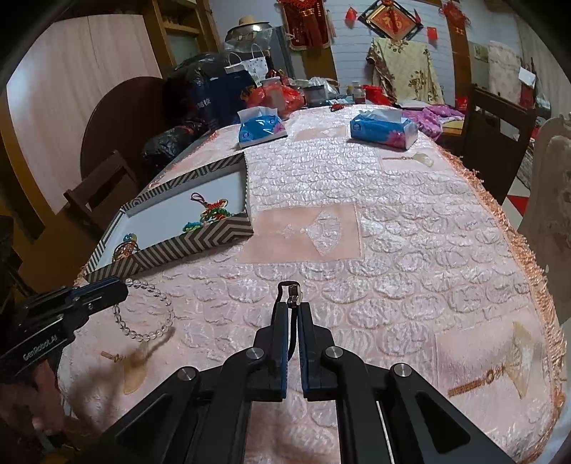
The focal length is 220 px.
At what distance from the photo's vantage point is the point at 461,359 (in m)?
0.119

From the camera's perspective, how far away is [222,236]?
0.877ft

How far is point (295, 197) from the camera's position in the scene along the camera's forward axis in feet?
1.024

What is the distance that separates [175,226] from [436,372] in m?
0.401

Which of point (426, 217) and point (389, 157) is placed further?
point (389, 157)

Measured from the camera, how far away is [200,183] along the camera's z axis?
43.1 cm

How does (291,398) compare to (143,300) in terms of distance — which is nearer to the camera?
(291,398)

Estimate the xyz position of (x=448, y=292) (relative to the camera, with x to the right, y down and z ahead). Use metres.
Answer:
(0.150, 0.036, 0.162)

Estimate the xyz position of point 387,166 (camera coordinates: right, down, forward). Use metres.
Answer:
(0.174, -0.152, 0.334)

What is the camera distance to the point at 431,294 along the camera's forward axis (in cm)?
16.7

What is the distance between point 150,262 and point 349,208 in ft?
0.936

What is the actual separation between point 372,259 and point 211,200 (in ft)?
0.949

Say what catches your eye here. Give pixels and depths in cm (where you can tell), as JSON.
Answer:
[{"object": "clear bead bracelet", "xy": [146, 311]}, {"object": "tissue packs", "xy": [384, 129], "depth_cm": 36.7}]

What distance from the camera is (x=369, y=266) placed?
20.6cm

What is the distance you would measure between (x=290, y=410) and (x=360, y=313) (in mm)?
98

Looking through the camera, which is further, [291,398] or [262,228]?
[262,228]

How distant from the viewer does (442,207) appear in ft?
0.771

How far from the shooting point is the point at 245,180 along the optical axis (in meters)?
0.388
